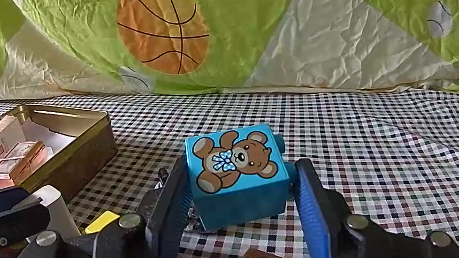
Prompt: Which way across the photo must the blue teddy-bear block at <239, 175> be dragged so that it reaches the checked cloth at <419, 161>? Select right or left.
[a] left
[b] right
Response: b

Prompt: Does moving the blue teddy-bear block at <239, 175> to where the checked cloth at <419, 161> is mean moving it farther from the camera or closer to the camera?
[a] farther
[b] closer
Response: a

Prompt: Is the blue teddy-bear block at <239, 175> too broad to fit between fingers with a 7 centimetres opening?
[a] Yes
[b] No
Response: b

